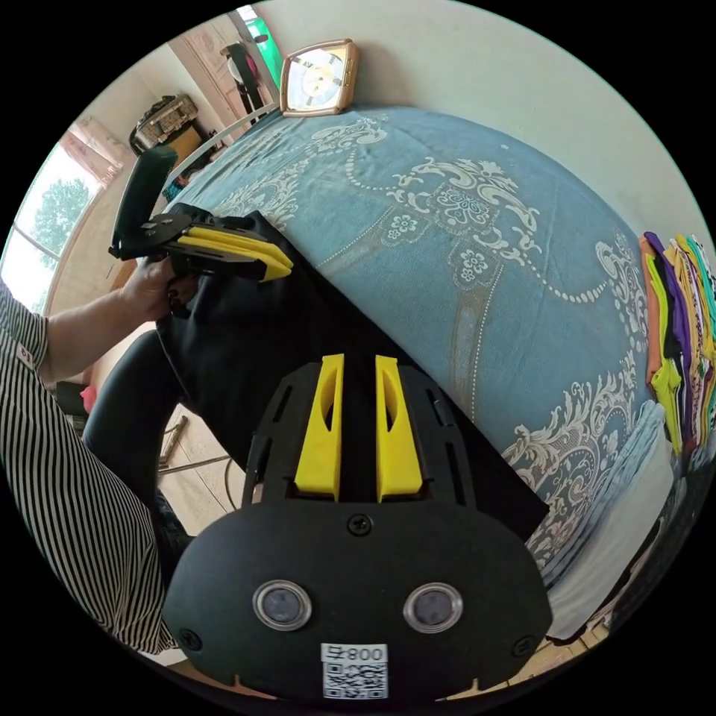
**Question:** How much distance separates the camera from the surface at (461, 335)?
**Answer:** 25.5 centimeters.

**Question:** Please report the distance between the lens and the surface at (234, 286).
**Answer:** 31.6 centimeters.

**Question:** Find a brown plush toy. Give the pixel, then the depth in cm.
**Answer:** I don't see a brown plush toy.

